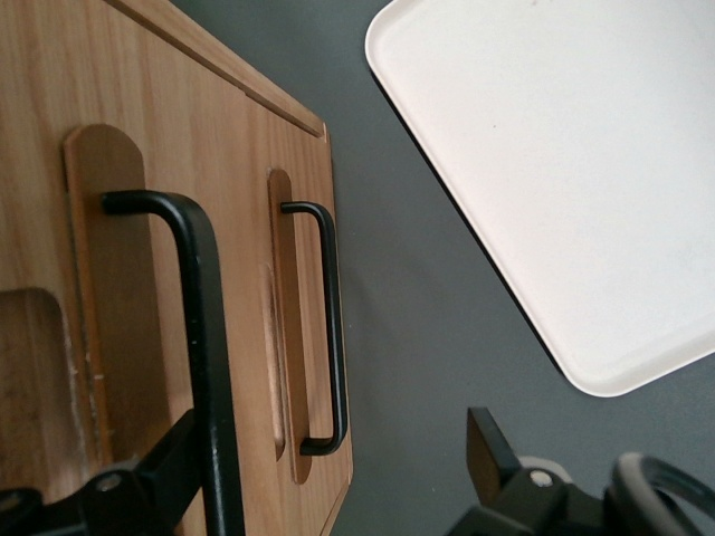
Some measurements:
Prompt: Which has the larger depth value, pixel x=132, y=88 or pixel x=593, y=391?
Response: pixel x=593, y=391

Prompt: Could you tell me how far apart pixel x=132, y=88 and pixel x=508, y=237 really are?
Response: 30.1 centimeters

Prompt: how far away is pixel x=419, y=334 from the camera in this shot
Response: 39.5 centimeters

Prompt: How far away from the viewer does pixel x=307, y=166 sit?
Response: 32.6 centimeters

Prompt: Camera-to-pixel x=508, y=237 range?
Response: 36.7 centimeters

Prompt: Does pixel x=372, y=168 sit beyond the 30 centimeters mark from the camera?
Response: yes

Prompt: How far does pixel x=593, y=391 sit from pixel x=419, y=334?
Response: 15.3 centimeters

